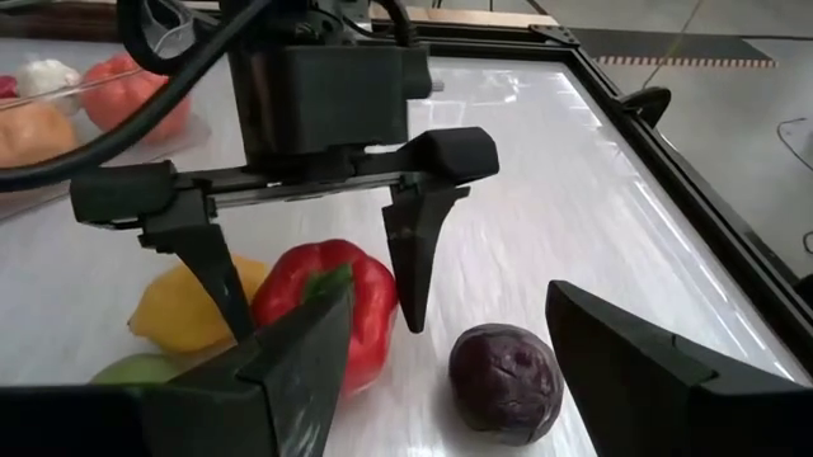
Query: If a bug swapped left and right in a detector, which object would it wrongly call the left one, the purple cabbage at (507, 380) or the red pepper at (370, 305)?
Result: the purple cabbage
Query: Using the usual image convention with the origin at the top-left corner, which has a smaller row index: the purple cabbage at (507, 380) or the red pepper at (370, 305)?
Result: the red pepper
